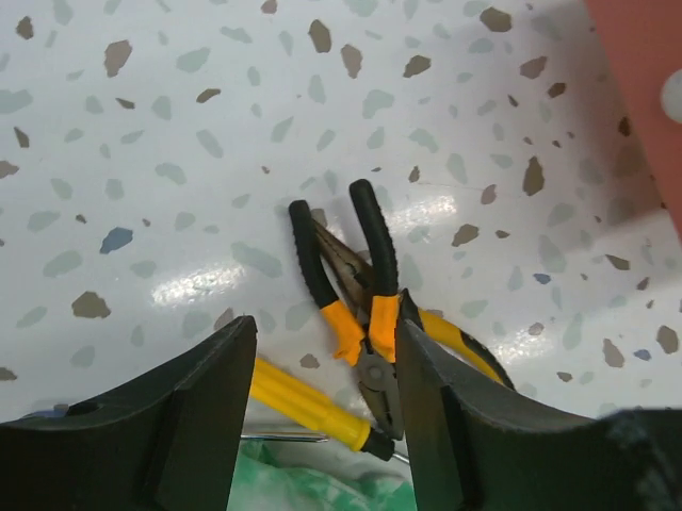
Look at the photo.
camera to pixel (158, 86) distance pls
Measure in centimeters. 23.4 cm
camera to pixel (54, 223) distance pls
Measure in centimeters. 22.4 cm
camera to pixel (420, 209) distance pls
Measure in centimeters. 25.0 cm
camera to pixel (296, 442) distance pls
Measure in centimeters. 22.7 cm
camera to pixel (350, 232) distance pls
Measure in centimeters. 24.4 cm
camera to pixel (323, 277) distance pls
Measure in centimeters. 22.9 cm
